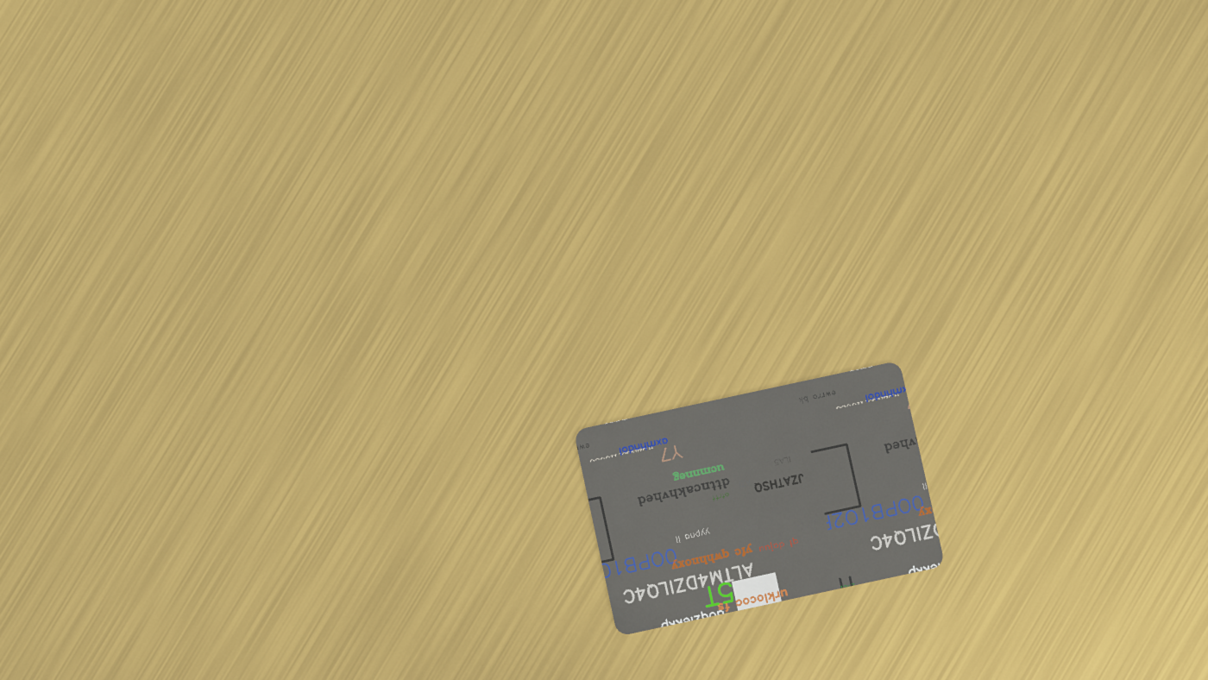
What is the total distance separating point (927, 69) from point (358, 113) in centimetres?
14.9

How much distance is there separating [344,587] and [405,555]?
17 mm

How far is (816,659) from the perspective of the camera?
0.666 meters

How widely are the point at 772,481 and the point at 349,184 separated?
0.439 ft

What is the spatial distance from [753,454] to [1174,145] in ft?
0.446

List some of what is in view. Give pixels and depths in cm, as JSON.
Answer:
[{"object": "card", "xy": [758, 498], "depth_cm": 66.8}]

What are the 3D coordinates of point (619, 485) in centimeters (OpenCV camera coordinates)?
(0.4, 3.7, 66.8)

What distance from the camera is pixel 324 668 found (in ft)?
2.183

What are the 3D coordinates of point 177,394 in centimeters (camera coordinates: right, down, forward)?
(-11.0, 1.4, 67.1)

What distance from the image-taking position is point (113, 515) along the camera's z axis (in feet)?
2.193

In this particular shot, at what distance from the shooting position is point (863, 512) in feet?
2.190

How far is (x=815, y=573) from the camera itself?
2.186ft

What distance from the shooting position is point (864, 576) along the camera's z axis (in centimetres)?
66.6

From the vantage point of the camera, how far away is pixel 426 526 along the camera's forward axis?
2.192 ft

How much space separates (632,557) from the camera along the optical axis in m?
0.667
